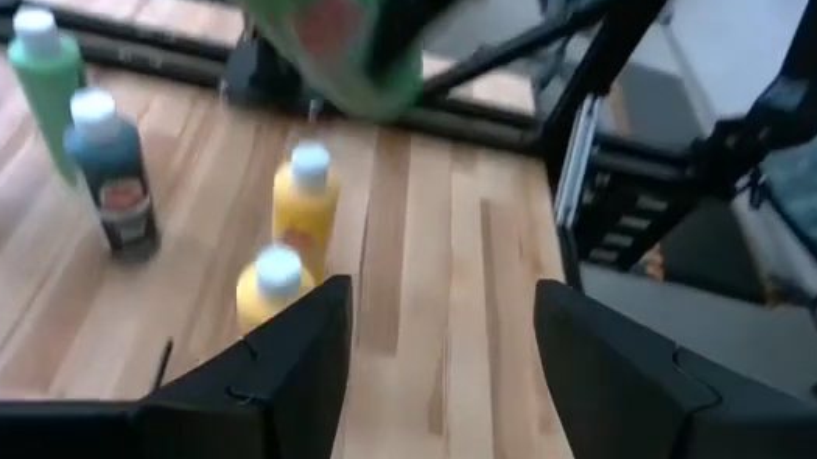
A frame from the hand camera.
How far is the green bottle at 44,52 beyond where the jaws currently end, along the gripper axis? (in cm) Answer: approx. 31.8 cm
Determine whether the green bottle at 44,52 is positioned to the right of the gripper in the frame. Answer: no
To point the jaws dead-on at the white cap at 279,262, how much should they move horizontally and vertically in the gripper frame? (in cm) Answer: left: 8.3 cm, down: 6.9 cm
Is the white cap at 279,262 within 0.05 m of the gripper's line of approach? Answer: no
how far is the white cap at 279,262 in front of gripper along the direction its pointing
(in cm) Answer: approx. 17.6 cm
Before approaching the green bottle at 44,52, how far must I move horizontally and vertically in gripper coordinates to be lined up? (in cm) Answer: left: 29.4 cm, up: 4.7 cm
